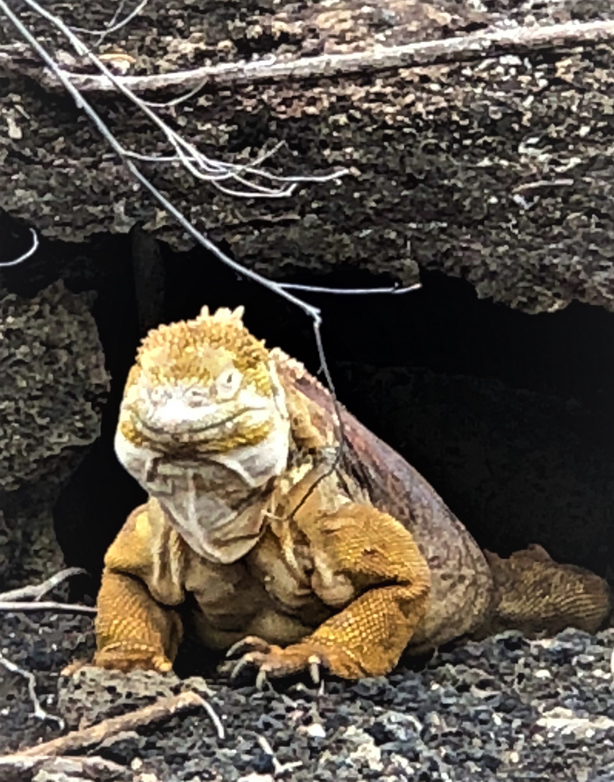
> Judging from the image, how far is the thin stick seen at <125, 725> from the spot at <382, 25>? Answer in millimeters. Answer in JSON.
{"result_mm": 427}
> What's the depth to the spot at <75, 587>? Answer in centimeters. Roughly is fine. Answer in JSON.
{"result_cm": 108}
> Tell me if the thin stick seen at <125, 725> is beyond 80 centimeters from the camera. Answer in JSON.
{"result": true}
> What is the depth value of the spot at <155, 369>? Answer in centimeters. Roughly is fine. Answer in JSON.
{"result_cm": 96}
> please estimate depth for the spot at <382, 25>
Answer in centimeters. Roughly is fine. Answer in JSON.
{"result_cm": 105}
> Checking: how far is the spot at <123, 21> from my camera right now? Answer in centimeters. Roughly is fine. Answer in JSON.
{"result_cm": 104}
